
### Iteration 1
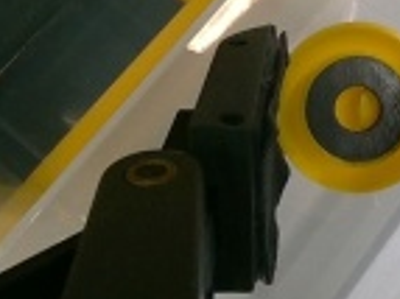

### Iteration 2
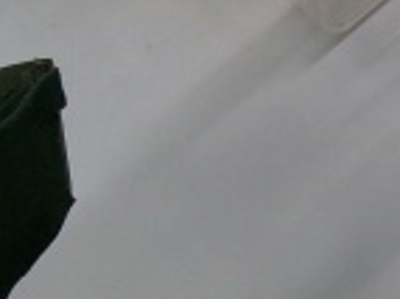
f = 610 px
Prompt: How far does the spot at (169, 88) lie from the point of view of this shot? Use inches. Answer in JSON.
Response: {"result_in": 9.1}

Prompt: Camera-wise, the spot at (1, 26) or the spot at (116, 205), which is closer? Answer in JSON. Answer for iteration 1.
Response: {"result": "spot at (116, 205)"}

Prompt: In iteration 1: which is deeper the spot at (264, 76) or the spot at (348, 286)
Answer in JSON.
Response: {"result": "spot at (348, 286)"}

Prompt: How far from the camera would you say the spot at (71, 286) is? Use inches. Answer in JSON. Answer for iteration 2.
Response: {"result_in": 8.4}

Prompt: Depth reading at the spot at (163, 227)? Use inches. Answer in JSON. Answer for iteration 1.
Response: {"result_in": 2.6}

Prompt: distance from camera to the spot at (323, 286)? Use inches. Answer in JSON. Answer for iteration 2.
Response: {"result_in": 7.6}

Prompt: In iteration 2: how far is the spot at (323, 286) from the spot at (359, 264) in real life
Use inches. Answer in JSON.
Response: {"result_in": 0.5}

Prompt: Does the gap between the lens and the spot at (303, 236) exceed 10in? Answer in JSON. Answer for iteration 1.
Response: {"result": false}

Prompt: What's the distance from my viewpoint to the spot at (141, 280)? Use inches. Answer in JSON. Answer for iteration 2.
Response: {"result_in": 8.2}

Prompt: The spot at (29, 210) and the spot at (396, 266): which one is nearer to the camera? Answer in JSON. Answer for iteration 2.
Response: {"result": "spot at (29, 210)"}

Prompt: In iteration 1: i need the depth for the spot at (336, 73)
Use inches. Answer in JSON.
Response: {"result_in": 3.6}

